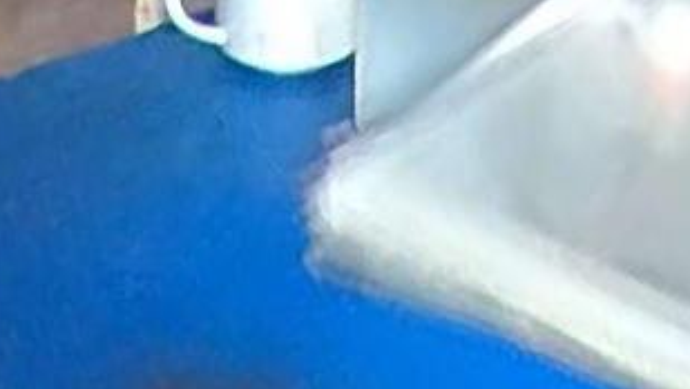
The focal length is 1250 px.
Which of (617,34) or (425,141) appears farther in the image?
(617,34)

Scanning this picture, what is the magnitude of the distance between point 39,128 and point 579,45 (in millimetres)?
334

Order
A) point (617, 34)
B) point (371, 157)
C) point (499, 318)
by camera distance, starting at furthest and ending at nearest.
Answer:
point (617, 34), point (371, 157), point (499, 318)

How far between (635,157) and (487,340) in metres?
0.263

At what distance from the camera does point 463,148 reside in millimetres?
708

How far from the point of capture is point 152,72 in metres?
0.720

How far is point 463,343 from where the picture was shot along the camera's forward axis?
1.893 ft

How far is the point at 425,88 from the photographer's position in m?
0.694

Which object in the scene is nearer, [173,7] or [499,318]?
[499,318]

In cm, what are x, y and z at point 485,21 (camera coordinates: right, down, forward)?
(8.2, -10.1, 73.5)

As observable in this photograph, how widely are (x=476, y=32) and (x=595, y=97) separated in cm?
10.7

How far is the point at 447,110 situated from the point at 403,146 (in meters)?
0.045

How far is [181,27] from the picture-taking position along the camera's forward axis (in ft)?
2.392

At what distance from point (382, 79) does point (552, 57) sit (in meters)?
0.149

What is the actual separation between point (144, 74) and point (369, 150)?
149mm

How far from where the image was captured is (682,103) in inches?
32.07

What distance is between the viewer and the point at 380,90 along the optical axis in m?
0.671

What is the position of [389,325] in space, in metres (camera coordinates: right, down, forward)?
(0.021, 0.062, 0.595)

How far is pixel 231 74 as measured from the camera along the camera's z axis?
2.381 ft

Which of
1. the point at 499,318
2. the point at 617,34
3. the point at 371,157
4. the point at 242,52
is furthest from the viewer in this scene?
the point at 617,34

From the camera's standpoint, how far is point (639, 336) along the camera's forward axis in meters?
0.622

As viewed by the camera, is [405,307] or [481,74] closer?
[405,307]

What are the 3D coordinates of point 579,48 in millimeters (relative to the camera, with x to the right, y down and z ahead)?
(146, -91, 786)
